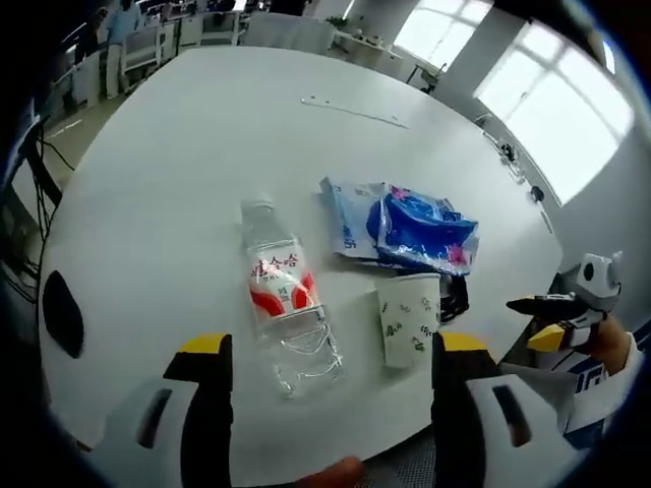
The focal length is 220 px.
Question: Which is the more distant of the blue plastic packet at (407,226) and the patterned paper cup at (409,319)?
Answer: The blue plastic packet is further away.

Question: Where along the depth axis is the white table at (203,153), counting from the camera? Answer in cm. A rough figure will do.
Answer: Around 24 centimeters.

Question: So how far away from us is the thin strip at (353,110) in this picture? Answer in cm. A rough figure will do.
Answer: Its depth is about 43 centimeters.

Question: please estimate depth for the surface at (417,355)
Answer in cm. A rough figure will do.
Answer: Estimated at 15 centimeters.

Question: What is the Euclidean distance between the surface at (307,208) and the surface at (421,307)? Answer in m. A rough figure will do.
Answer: Somewhere around 0.16 meters.

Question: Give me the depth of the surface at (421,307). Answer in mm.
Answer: It's about 158 millimeters away.

